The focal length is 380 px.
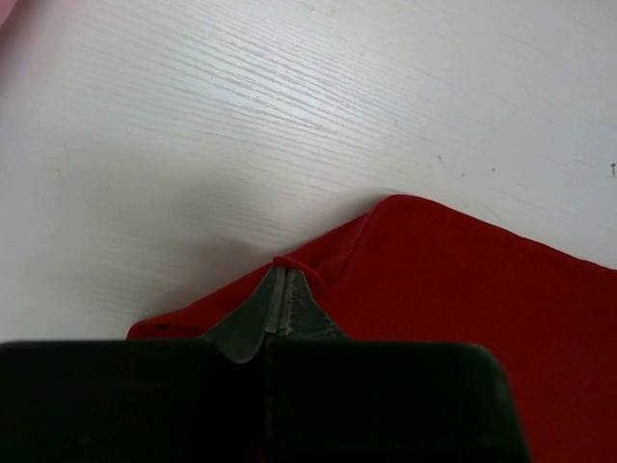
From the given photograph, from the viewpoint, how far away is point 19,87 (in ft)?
0.571

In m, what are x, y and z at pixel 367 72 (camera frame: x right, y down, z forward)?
(0.036, -0.087, 0.201)

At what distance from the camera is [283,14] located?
0.187 meters

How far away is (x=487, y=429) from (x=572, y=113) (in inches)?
10.44

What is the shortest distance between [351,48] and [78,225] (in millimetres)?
168

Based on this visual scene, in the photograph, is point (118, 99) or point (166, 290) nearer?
point (118, 99)

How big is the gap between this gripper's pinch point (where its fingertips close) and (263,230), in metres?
0.065

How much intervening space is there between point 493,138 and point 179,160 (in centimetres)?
18.0

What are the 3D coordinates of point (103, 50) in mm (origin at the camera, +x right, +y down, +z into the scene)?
(-93, -87, 177)

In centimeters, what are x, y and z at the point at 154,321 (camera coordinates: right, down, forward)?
(-8.0, 4.7, 20.6)

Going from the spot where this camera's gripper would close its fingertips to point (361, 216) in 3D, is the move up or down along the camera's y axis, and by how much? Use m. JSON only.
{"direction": "up", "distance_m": 0.027}

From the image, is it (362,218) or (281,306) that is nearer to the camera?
(281,306)

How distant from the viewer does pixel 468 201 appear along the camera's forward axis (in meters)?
0.229

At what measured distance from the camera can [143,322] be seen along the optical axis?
0.678 ft

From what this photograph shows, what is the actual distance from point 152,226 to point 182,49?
0.293 feet

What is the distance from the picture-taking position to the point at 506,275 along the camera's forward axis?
0.244m

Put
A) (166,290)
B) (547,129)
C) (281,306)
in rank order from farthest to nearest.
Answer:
(547,129) → (166,290) → (281,306)

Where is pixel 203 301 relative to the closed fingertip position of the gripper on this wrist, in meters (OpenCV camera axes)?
(-0.048, 0.019, 0.057)

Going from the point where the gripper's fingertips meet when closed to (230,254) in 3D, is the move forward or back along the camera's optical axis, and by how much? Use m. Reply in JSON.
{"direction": "forward", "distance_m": 0.060}

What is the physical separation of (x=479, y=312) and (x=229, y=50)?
0.710ft

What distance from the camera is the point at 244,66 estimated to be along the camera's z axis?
189 millimetres

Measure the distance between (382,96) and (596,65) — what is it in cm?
13.6

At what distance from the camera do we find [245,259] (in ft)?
0.694

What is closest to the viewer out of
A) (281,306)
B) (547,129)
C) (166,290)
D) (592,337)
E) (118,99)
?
(281,306)

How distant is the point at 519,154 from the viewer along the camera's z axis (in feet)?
0.749

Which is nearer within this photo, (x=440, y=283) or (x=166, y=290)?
(x=166, y=290)

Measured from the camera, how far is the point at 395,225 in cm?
22.1
